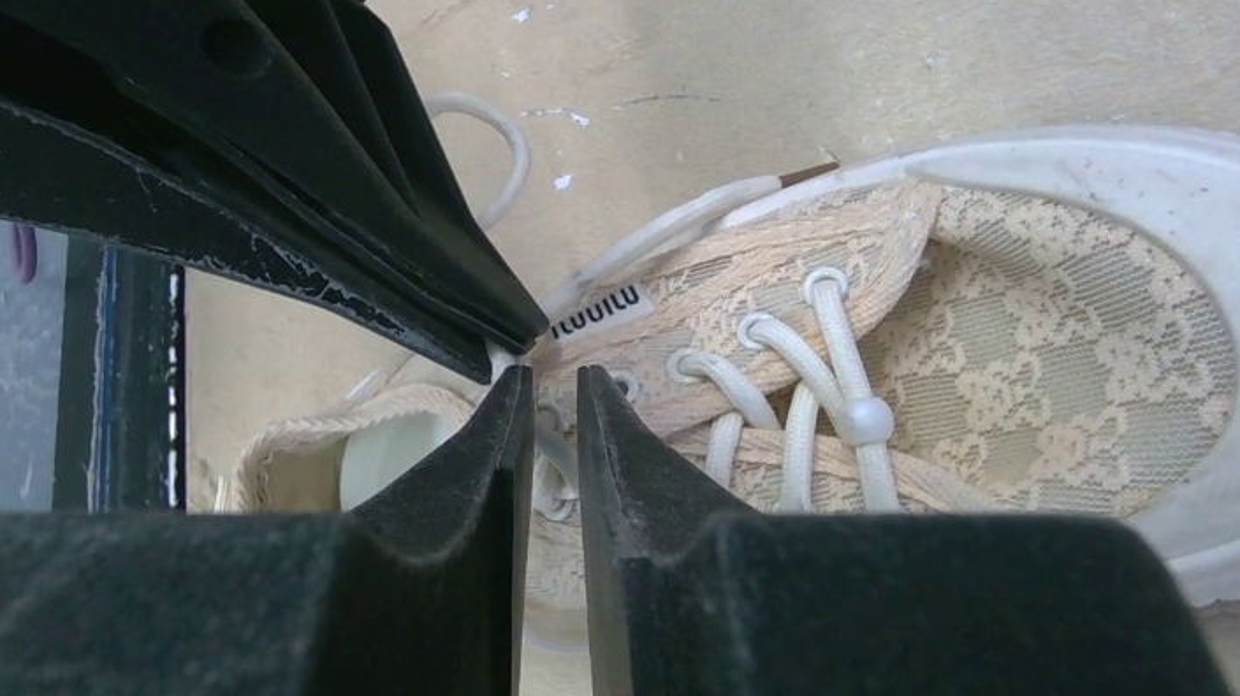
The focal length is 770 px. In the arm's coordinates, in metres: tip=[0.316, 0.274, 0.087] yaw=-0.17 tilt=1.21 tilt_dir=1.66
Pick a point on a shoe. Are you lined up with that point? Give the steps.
Shoe: pixel (1068, 326)
Going straight down, the gripper lands at: (711, 409)
Offset right in the picture ≈ 0.086 m
Offset up in the picture ≈ 0.007 m
Picture right, in the arm's axes = (cos(yaw), sin(yaw)) = (cos(-0.17), sin(-0.17)) = (0.986, -0.169)
Picture up, in the arm's axes = (-sin(yaw), cos(yaw)) = (0.169, 0.986)
Move = offset right × picture right + offset up × picture up = 0.086 × (0.986, -0.169) + 0.007 × (0.169, 0.986) = (0.086, -0.008) m
New position = tip + move = (0.316, 0.274) + (0.086, -0.008) = (0.402, 0.266) m
Distance to move = √(0.086² + (-0.008)²) = 0.086 m
Lined up (within 0.02 m)? 0.086 ≥ 0.02, so no
